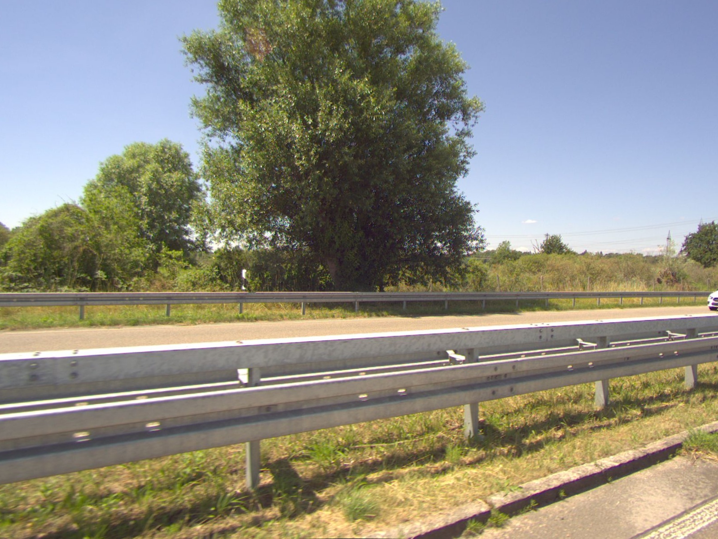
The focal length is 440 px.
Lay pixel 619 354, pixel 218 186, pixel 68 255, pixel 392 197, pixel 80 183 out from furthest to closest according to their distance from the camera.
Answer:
pixel 80 183 > pixel 392 197 > pixel 218 186 > pixel 68 255 > pixel 619 354

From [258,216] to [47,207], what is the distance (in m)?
7.30

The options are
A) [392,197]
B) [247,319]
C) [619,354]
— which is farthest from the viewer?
[392,197]

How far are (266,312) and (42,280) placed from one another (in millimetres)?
7288

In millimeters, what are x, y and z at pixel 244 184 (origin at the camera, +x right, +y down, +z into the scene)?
(-4714, -3345, 18162)

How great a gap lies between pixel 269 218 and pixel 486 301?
10.1 metres

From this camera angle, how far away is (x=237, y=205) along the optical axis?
53.3ft

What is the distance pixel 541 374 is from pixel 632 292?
2754 cm

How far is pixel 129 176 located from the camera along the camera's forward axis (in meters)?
29.4

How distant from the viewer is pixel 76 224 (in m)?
14.3

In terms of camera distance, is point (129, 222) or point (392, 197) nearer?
point (392, 197)

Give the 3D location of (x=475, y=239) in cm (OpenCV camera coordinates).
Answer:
(564, -141, 2151)

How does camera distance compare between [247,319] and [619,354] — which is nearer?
[619,354]

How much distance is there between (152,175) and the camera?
29317mm

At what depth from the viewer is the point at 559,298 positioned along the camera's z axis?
22.3 m

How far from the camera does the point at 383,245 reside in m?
19.9

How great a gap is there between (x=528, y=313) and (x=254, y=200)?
11015 mm

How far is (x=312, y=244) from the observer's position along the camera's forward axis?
18802 millimetres

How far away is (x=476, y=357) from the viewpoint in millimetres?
4145

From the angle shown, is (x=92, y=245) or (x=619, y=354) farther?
(x=92, y=245)

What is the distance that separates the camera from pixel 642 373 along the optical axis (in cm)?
612

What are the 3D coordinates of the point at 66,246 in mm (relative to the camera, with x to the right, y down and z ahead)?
(-10422, -788, 15729)

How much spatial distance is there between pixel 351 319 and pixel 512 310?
7.05m
